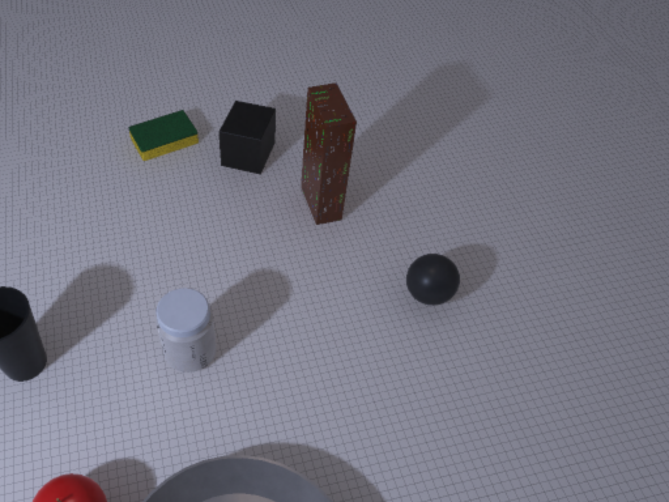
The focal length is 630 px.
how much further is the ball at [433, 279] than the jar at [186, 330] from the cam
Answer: 12.2 cm
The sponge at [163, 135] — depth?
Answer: 97.2 cm
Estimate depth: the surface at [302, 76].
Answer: 113.3 cm
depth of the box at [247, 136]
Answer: 91.8 cm
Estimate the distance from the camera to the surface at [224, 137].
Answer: 92.8 cm
